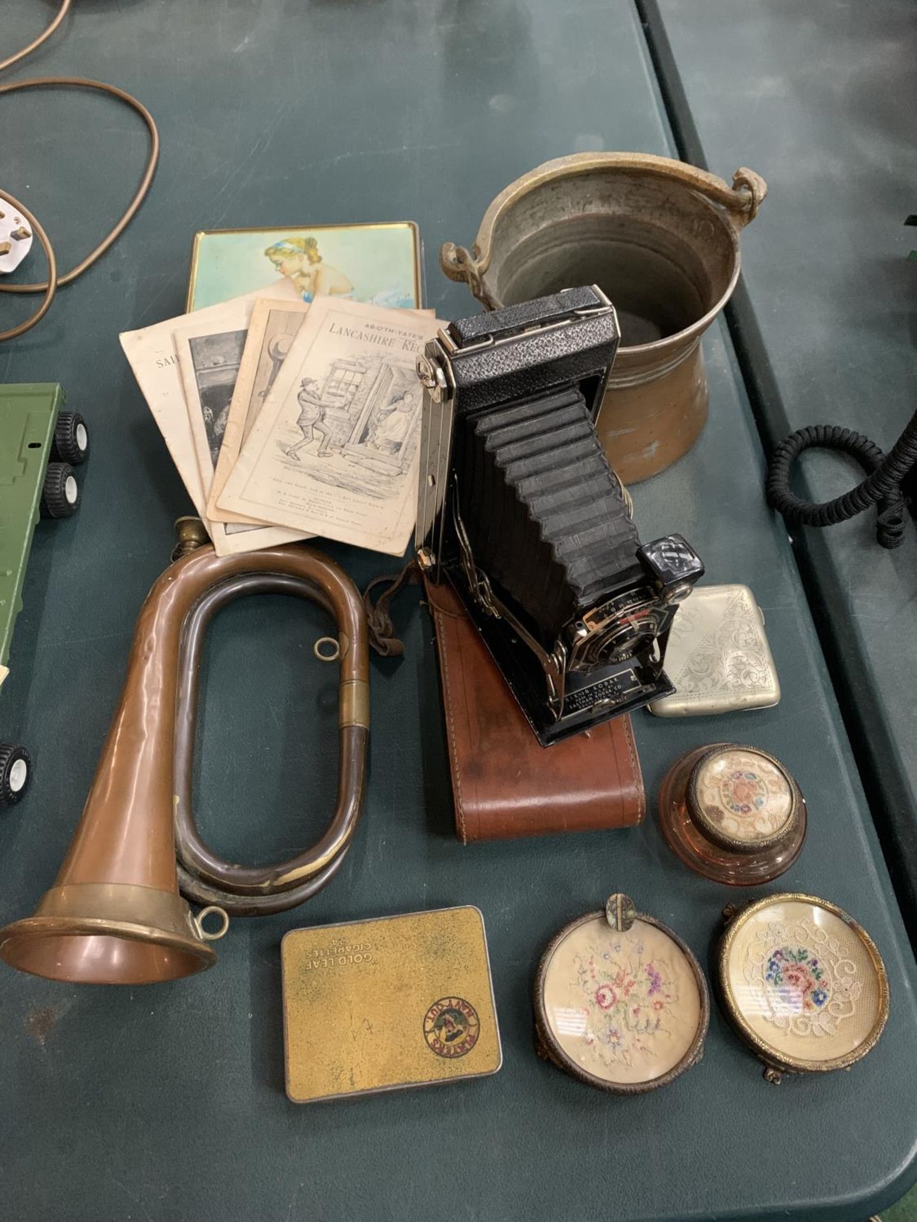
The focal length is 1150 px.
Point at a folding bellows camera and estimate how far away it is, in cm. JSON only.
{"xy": [544, 513], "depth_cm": 55.7}
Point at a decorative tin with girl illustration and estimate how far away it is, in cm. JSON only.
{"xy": [309, 263], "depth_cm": 82.4}
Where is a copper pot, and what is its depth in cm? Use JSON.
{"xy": [637, 270], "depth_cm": 73.2}
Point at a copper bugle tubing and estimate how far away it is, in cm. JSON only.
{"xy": [187, 837], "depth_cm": 61.3}
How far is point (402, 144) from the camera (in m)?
0.913
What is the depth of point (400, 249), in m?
0.828
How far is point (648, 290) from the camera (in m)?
0.741
